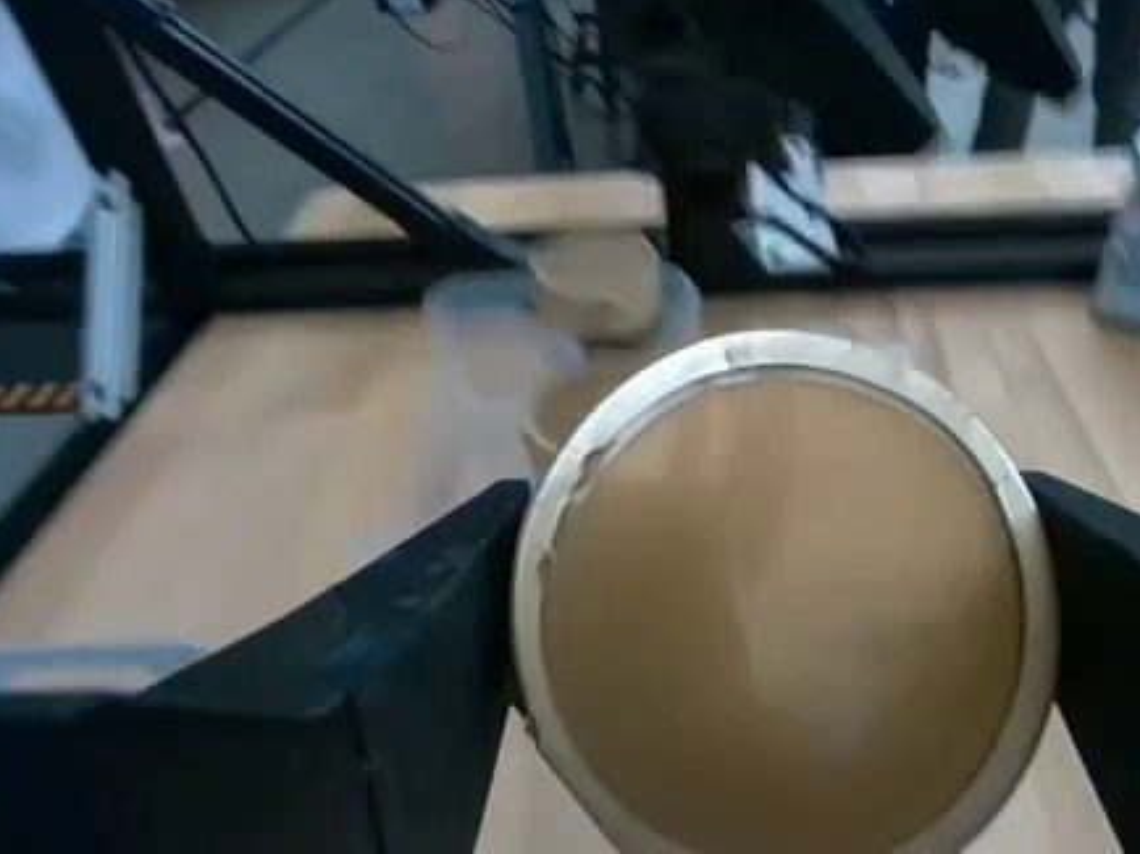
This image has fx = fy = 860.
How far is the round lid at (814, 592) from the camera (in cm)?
9.1
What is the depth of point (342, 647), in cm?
6.6
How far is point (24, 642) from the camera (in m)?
0.392
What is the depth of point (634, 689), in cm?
8.7
